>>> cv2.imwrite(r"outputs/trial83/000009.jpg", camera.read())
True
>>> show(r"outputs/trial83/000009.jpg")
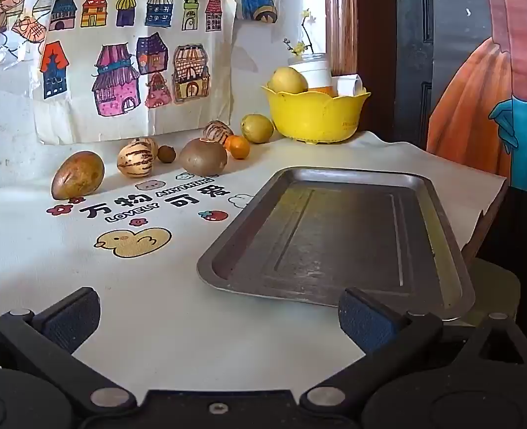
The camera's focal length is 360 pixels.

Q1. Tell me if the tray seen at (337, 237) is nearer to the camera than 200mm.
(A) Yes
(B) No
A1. B

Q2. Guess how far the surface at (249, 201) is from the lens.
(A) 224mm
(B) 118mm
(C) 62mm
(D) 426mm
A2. D

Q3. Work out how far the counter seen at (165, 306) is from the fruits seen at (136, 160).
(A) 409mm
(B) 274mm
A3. B

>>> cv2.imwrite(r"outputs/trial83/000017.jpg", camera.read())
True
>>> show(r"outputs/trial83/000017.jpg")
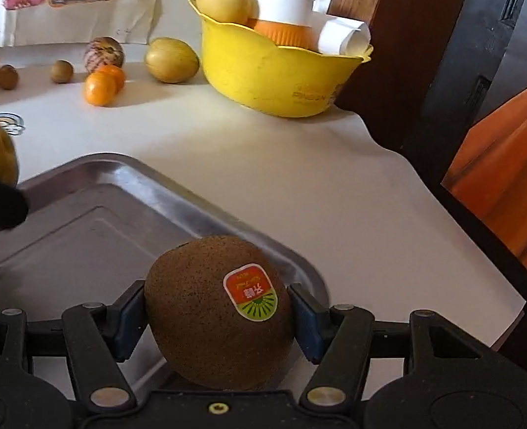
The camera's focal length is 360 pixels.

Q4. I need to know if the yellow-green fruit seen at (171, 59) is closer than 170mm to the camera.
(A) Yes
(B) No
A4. B

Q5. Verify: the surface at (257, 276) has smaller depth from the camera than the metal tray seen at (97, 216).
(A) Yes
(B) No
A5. A

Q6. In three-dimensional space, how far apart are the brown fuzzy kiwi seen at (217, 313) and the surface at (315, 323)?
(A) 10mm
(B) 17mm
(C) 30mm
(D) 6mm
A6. C

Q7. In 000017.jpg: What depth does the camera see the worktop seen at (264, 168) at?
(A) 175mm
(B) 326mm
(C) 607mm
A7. B

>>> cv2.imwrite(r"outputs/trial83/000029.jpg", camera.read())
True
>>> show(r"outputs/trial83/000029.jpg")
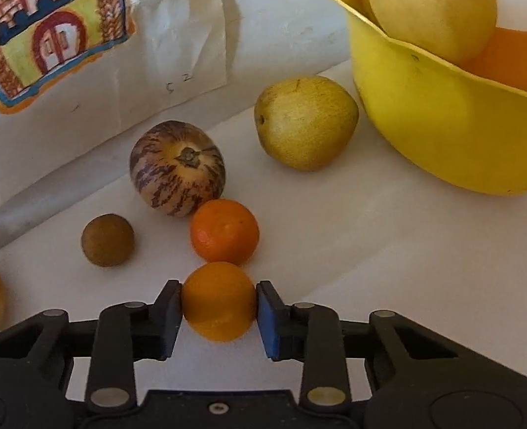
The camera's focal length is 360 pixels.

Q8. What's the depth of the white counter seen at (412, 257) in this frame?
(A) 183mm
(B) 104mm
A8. A

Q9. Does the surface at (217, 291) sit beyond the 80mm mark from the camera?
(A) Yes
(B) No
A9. A

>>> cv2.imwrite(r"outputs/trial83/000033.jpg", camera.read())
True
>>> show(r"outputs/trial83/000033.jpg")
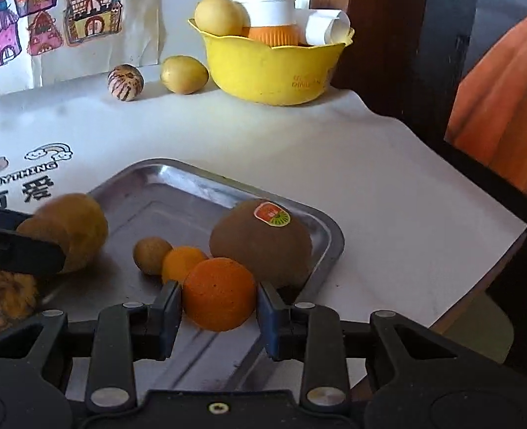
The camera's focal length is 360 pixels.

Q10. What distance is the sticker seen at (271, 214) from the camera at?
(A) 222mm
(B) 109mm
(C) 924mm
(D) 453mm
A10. A

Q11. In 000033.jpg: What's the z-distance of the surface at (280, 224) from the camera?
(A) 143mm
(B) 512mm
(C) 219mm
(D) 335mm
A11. C

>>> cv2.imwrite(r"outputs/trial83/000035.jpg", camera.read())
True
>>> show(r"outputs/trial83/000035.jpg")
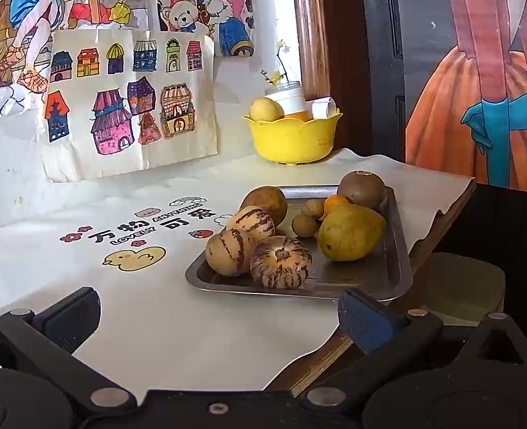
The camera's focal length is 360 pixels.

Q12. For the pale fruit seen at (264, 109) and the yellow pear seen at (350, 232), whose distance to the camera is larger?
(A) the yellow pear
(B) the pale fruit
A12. B

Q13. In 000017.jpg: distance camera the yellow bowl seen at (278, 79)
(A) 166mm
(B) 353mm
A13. B

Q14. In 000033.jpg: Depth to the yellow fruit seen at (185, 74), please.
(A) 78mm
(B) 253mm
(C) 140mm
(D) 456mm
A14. D

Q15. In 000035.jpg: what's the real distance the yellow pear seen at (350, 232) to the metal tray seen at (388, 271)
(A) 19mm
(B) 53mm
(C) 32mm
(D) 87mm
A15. B

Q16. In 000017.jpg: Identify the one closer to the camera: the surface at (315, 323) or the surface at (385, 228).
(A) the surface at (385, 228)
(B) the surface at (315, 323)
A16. B

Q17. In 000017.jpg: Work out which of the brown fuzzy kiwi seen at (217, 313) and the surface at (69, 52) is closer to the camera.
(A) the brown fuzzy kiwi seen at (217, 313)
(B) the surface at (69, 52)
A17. A

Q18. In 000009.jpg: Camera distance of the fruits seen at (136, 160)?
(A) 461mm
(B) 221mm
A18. A

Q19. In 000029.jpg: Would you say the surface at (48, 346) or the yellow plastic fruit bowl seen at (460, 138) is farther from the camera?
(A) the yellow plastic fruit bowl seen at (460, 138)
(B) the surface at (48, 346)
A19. A

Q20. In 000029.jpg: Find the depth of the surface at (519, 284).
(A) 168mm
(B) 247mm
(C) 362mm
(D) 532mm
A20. A

